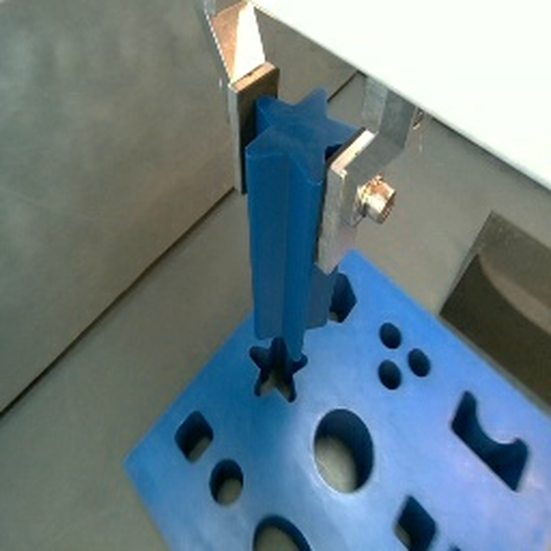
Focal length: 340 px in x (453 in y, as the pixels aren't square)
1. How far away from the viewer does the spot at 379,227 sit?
39.7 cm
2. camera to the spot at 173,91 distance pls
36.1 cm
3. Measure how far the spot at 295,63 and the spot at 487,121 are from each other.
44.7 cm
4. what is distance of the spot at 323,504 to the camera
21.9 cm
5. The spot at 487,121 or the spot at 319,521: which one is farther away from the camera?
the spot at 319,521
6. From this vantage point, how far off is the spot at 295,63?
46.5 cm
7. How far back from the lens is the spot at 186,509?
21.5 cm
